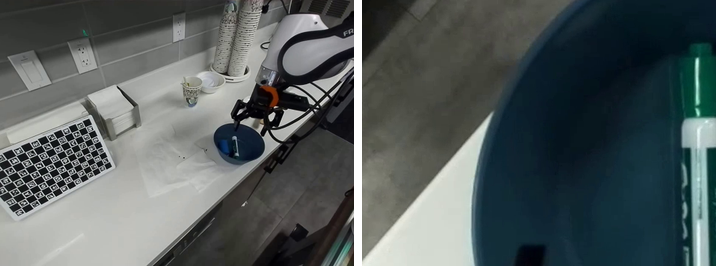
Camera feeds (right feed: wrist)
The range from the camera to the marker at (704, 215) is 232 mm.
The segment joining the blue bowl at (605, 215) and the marker at (704, 215) has a length of 40 mm.
The photo places the point at (409, 2) at a depth of 1100 mm.
Of the pair the point at (405, 16) and the blue bowl at (605, 215), the one farther out is the point at (405, 16).
The camera depth at the point at (619, 139) is 249 mm.
